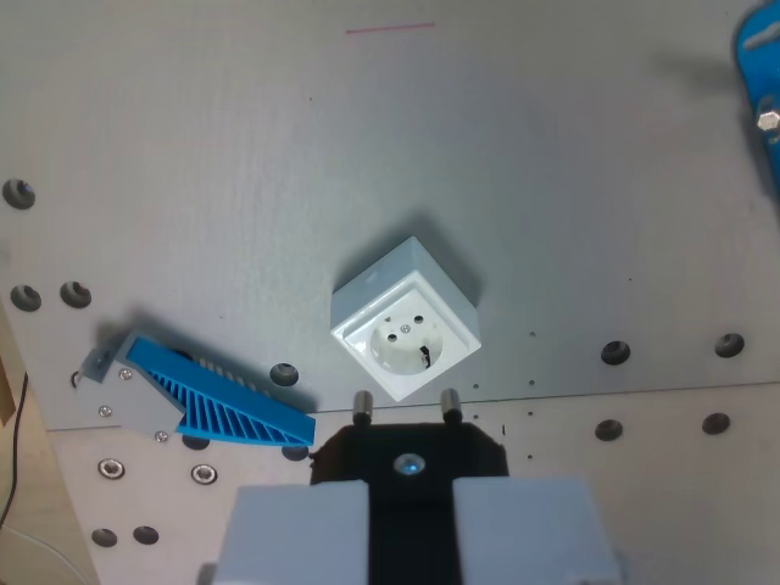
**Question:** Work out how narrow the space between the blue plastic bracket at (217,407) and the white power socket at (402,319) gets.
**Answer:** 6.8 cm

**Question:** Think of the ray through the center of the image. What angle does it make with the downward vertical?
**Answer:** 28 degrees

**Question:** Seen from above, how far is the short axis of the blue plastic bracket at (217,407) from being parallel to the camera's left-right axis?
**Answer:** 62 degrees

